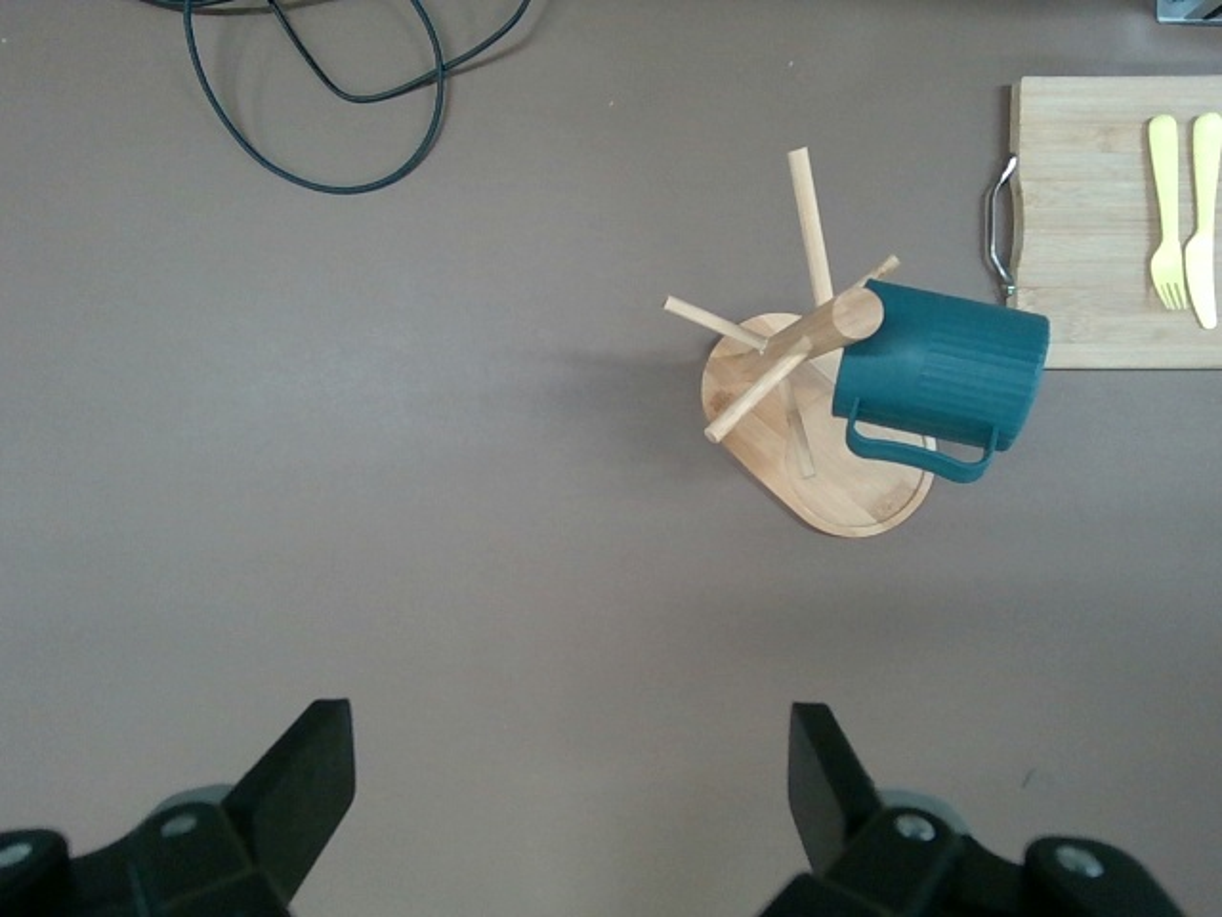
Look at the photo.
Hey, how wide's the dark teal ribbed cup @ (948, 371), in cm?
Around 9.7 cm across.
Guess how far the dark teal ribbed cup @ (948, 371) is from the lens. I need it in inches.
It's roughly 14.9 in from the lens.
